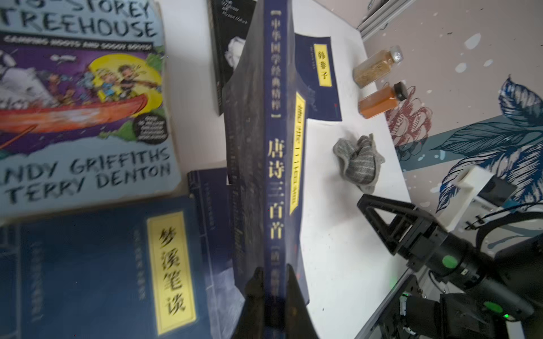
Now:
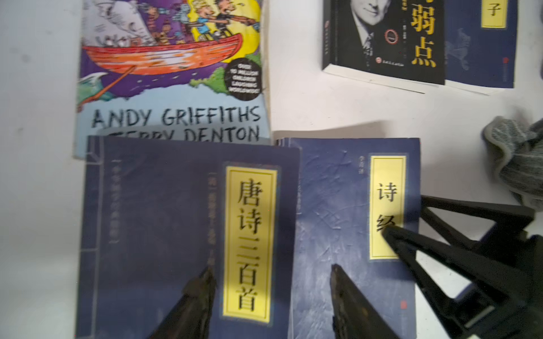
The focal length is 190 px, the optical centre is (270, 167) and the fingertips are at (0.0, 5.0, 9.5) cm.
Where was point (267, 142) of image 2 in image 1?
[179, 175]
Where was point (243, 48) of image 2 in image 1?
[148, 104]
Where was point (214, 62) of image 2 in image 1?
[122, 117]
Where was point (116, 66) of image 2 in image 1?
[11, 126]
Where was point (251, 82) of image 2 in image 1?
[158, 129]
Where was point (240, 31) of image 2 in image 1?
[144, 92]
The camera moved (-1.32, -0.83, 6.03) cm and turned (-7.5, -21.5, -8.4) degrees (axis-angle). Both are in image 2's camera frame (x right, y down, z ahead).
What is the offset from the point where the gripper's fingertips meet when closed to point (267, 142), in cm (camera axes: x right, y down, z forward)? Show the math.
Same point in image 1: (179, 175)
Lens distortion: small
Without the rotation = (179, 175) rotated by (7.5, 21.5, 8.4) degrees = (258, 143)
Parallax in x = 258 - 267 = -9 px, too small to triangulate
Depth by eye ~ 14.6 cm
Right of the camera = (x - centre x) * depth / focal length = (267 - 270) * 14.6 / 190 = -0.2 cm
Down from the camera = (y - centre y) * depth / focal length = (142 - 167) * 14.6 / 190 = -1.9 cm
Offset = (right, down, depth) - fingertips = (-0.2, -1.9, 14.6) - (0.0, 5.0, 9.5) = (-0.2, -6.9, 5.1) cm
Between the fingers? no
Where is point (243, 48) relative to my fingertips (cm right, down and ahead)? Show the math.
Same point in image 1: (148, 104)
Lens distortion: small
Without the rotation = (148, 104) rotated by (7.5, 21.5, 8.4) degrees = (239, 75)
Parallax in y = 75 - 48 = 27 px
Pixels from centre = 75 - 167 = -92 px
Depth = (focal length * move down - pixels from centre * move ahead) / parallax = (190 * (-0.83) - (-92) * 6.03) / 27 = (-157.7 - (-554.76)) / 27 = 397.06 / 27 = 14.7 cm
Right of the camera ~ -2.0 cm
Down from the camera ~ -8.6 cm
Offset = (right, down, depth) - fingertips = (-2.0, -8.6, 14.7) - (0.0, 5.0, 9.5) = (-2.0, -13.6, 5.2) cm
Between the fingers? no
